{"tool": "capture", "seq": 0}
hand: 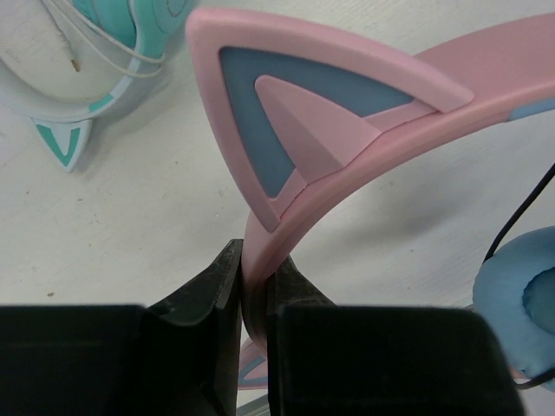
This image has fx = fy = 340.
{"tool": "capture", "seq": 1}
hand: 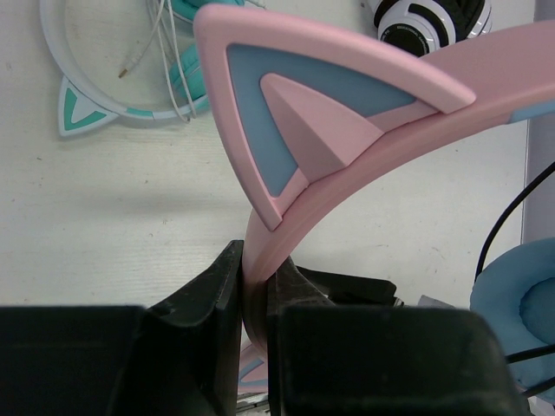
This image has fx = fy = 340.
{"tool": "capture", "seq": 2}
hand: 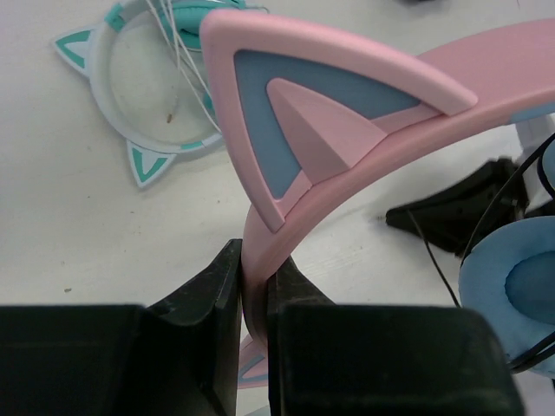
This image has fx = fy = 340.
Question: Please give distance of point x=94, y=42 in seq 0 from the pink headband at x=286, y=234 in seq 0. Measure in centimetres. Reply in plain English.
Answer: Roughly 21.9 cm in a straight line.

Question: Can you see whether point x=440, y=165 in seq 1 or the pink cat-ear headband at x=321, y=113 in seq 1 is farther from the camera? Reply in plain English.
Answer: Point x=440, y=165 in seq 1, I'd say.

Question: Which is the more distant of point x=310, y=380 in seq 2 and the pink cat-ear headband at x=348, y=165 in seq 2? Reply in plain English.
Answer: The pink cat-ear headband at x=348, y=165 in seq 2 is deeper.

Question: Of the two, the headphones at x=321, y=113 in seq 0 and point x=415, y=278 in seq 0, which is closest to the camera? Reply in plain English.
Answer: Closer: the headphones at x=321, y=113 in seq 0

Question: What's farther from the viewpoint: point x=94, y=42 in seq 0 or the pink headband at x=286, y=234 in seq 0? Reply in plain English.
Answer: Point x=94, y=42 in seq 0 lies farther out.

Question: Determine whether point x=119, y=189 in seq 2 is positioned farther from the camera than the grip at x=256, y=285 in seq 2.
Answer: Yes.

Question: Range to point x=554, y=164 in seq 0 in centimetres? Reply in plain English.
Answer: I'd say 27.4 cm.

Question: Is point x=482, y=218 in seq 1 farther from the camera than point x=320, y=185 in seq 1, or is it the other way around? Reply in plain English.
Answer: I'd go with point x=482, y=218 in seq 1.

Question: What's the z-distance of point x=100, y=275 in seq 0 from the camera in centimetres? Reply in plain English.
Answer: I'd say 32.0 cm.

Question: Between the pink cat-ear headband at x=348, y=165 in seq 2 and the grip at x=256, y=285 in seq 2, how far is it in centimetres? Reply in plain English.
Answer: They're about 4.9 cm apart.

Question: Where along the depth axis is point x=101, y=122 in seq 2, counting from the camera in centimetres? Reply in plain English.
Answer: Looks like 36.5 cm.

